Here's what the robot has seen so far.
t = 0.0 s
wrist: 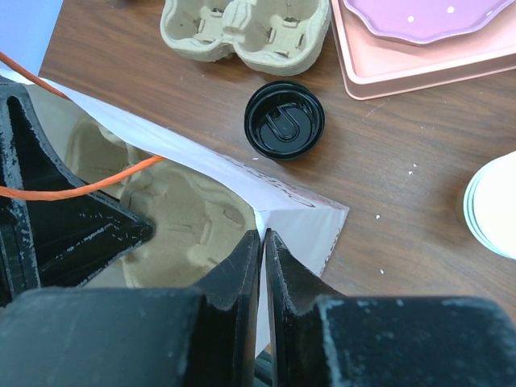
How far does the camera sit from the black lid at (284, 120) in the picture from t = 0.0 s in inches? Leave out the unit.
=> 14.6
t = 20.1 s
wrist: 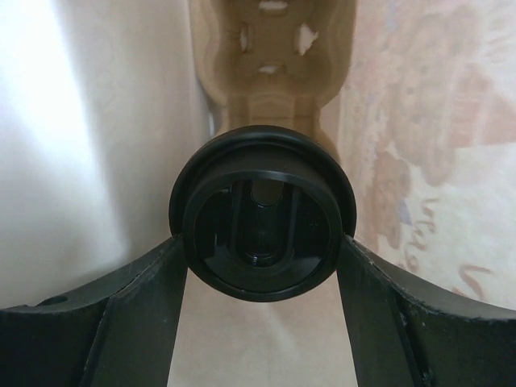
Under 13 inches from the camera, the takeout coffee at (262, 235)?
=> Yes.
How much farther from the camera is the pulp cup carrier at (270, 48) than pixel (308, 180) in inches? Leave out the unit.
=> 3.3
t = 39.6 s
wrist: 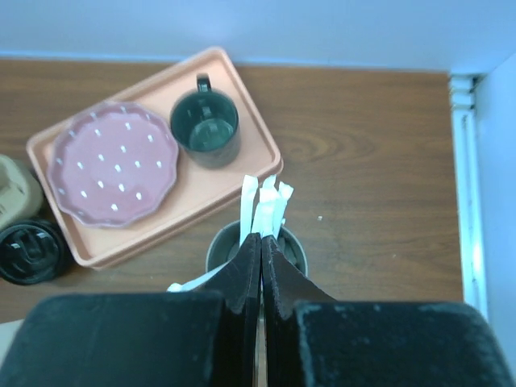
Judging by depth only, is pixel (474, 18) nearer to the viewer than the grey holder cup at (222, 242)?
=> No.
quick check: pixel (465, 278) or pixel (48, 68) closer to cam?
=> pixel (465, 278)
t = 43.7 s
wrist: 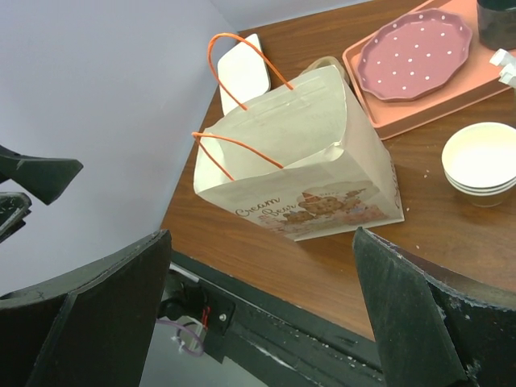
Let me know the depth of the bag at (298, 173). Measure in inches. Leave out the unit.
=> 14.6
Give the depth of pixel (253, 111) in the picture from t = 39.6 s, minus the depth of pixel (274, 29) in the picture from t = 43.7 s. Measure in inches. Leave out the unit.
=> -16.4
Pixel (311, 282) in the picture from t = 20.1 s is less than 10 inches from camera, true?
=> Yes.
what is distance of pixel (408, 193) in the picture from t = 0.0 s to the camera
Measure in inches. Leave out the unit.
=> 14.6
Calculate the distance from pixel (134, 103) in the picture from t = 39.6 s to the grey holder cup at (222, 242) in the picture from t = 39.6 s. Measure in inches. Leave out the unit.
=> 11.6
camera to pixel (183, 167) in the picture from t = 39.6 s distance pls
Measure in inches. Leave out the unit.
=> 19.4
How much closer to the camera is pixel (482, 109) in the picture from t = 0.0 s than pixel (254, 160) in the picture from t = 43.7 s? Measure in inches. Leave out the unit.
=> 6.5
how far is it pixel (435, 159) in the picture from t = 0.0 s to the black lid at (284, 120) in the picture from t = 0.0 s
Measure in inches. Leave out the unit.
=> 7.1
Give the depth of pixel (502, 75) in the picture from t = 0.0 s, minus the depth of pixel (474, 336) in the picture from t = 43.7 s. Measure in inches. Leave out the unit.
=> 11.1
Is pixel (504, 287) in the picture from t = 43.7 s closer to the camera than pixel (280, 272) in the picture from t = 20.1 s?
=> No.
